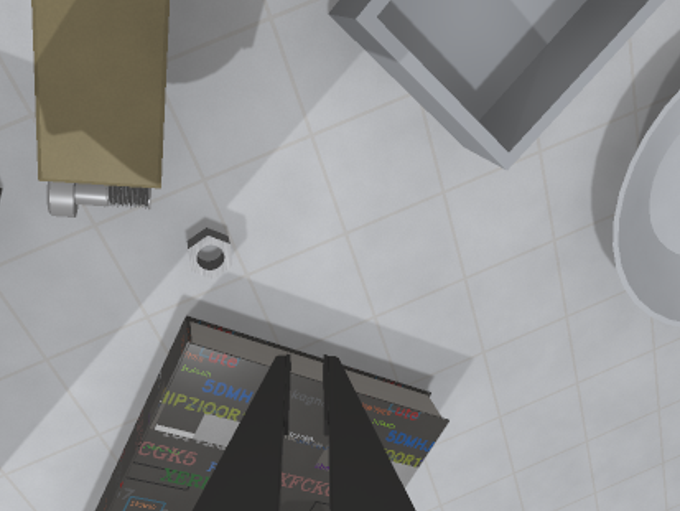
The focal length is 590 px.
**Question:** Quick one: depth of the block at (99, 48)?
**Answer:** Looking through the camera, the block at (99, 48) is about 18 cm away.

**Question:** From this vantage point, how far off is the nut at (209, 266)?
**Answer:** The range from the camera to the nut at (209, 266) is 27 cm.

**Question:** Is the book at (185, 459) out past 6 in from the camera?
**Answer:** yes

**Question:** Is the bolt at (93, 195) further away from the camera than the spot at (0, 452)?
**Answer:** no

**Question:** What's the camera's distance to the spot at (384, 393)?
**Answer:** In camera coordinates, the spot at (384, 393) has a depth of 32 cm.

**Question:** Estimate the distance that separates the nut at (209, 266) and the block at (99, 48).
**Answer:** The nut at (209, 266) and the block at (99, 48) are 12 cm apart.

